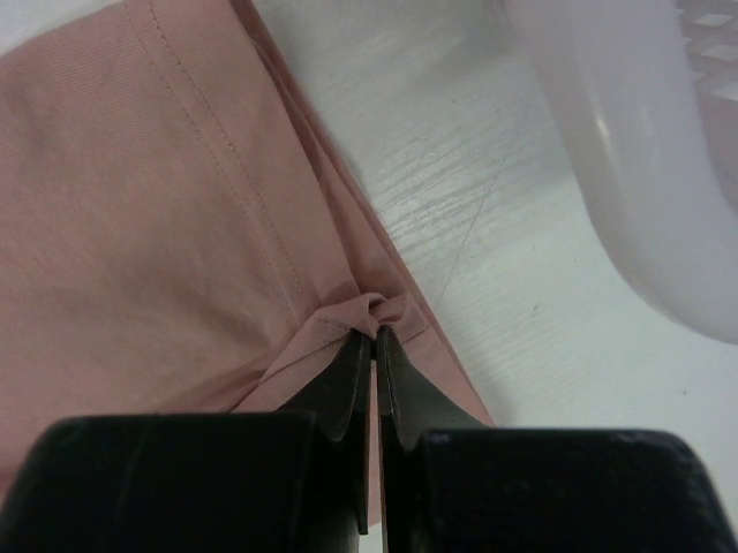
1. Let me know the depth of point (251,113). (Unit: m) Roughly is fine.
Approximately 0.13 metres
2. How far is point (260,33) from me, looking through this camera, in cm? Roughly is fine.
Approximately 12 centimetres
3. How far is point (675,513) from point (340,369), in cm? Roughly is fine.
Approximately 8 centimetres
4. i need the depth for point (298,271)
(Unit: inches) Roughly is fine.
Approximately 6 inches
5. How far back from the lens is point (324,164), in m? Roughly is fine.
Approximately 0.14 metres
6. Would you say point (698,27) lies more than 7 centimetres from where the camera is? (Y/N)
Y
